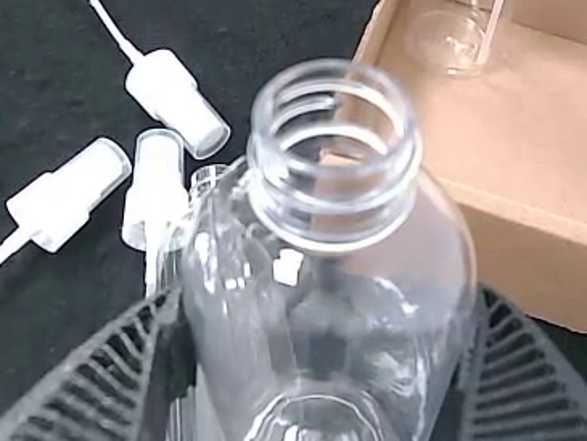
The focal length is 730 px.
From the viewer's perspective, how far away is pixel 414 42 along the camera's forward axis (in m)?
0.316

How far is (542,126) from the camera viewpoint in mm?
311

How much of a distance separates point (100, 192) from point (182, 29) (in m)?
0.093

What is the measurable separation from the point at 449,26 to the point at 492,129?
47 millimetres

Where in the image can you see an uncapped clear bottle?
(324,169)

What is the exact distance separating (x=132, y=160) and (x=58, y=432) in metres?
0.197

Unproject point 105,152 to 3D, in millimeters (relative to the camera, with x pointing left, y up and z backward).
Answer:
(71, 26, -274)

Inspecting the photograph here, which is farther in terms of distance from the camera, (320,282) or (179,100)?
(179,100)

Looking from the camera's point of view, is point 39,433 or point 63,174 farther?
point 63,174

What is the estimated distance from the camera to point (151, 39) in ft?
1.037

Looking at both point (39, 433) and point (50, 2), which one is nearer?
point (39, 433)

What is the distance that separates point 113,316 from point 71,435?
158 millimetres

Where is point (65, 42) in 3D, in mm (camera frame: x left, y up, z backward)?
(99, 77, -310)

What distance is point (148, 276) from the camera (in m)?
0.249

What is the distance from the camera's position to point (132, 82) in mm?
287

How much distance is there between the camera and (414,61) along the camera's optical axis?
31.9cm

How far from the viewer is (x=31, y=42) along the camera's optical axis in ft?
1.014

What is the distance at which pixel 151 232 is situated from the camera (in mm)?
253
